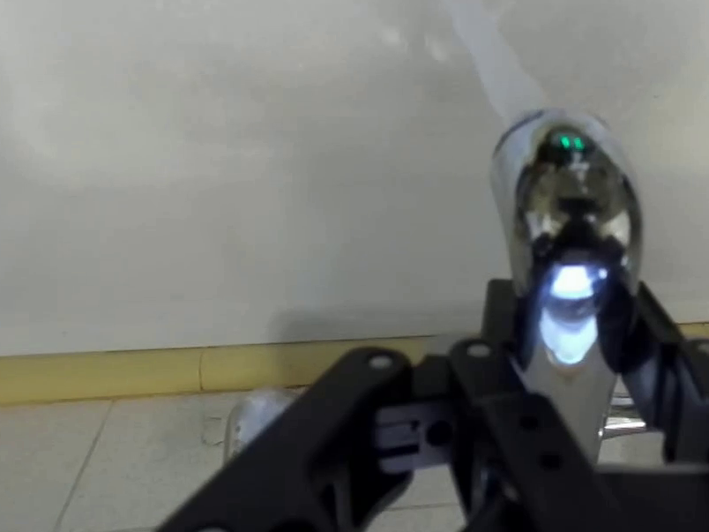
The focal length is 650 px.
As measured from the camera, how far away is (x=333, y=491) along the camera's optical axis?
98mm

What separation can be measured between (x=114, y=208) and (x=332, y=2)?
0.752ft

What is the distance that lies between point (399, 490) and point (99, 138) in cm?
46.9

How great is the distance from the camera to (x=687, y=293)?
44.0cm

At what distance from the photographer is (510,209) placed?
13.1cm

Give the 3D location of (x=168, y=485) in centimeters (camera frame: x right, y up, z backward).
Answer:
(-10.0, -12.0, -37.5)

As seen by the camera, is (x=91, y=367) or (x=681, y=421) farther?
(x=91, y=367)

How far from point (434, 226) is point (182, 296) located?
0.19 m

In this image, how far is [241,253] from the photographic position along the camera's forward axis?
485 millimetres

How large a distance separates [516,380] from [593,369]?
0.04 metres

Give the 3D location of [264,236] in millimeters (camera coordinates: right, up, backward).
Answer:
(-66, 22, -500)

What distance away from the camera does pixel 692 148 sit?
514 millimetres

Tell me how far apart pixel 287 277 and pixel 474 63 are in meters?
0.21

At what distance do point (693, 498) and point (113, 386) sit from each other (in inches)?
15.75

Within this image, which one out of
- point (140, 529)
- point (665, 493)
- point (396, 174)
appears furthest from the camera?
point (396, 174)

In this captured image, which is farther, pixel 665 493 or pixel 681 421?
pixel 681 421

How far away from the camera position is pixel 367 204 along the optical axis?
1.710 ft

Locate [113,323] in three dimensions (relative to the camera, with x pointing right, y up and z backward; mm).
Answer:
(-151, -36, -438)

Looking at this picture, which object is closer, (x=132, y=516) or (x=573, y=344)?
(x=573, y=344)

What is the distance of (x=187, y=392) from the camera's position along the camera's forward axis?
0.43 metres

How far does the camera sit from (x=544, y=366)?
14.0cm

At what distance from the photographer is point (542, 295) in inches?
5.02

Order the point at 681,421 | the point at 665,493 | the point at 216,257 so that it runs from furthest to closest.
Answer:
the point at 216,257 → the point at 681,421 → the point at 665,493
